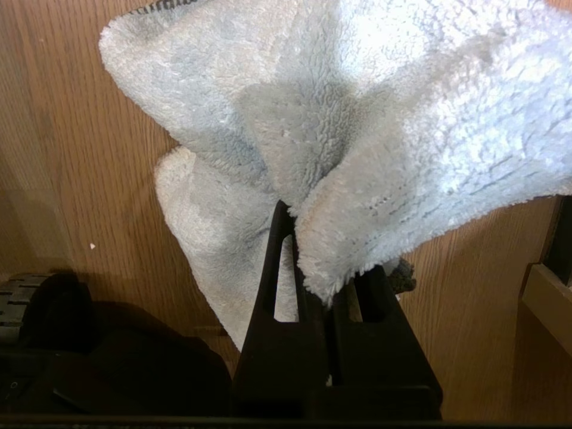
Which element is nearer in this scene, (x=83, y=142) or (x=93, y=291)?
(x=83, y=142)

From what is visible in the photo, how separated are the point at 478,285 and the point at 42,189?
0.517 metres

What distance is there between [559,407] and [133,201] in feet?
1.861

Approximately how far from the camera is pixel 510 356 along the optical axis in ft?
1.413

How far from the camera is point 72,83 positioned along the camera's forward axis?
41.1 cm

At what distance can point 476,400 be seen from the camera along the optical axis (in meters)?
0.462

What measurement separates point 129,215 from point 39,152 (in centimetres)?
12.5

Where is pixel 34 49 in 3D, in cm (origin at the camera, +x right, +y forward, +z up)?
(-26.6, 40.0, 17.4)

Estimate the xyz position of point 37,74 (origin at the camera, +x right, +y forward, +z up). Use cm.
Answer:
(-26.9, 41.0, 15.1)

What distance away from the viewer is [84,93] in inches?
16.31

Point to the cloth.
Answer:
[376,119]

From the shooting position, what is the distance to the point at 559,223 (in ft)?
1.184

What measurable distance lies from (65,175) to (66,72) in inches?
4.74

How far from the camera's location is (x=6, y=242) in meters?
0.501

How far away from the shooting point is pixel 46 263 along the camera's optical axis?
51.2 cm

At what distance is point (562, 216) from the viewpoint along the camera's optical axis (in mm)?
356

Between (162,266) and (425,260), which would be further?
(162,266)

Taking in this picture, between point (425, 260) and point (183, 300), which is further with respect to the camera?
point (183, 300)
